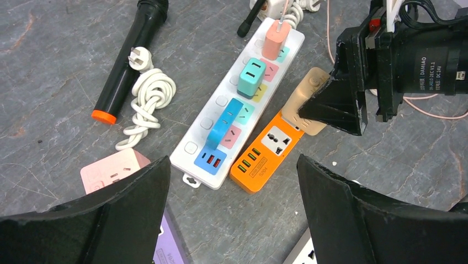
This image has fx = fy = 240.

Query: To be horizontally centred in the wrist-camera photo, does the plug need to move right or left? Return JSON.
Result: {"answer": "right"}
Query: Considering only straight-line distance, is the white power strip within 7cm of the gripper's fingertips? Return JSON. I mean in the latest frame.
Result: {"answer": false}
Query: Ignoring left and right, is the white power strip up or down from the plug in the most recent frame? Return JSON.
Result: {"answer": "down"}
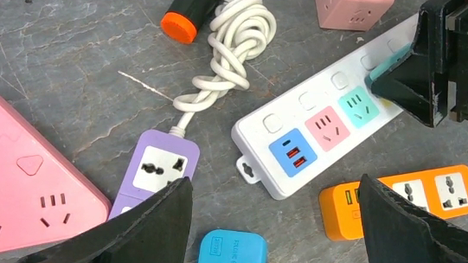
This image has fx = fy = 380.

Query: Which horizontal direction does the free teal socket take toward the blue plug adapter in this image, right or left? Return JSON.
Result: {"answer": "left"}
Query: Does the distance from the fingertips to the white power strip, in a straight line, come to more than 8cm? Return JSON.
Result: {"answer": true}
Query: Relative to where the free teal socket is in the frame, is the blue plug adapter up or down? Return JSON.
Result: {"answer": "down"}
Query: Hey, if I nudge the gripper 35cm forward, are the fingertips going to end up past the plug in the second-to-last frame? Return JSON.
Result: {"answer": true}
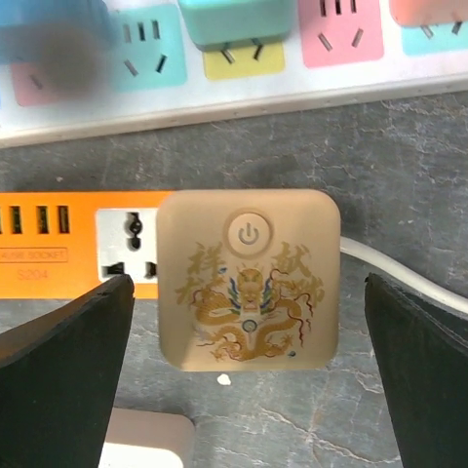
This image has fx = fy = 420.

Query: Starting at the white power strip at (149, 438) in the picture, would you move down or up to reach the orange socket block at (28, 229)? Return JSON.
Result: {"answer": "up"}
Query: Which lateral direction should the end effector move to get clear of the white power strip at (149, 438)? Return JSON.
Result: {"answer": "right"}
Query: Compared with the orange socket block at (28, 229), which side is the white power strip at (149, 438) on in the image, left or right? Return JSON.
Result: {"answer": "right"}
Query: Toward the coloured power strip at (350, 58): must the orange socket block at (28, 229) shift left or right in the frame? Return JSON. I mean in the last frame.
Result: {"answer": "right"}
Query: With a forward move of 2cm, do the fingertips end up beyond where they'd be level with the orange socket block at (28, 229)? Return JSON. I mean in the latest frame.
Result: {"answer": false}
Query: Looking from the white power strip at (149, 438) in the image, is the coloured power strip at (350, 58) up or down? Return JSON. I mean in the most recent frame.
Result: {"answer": "up"}
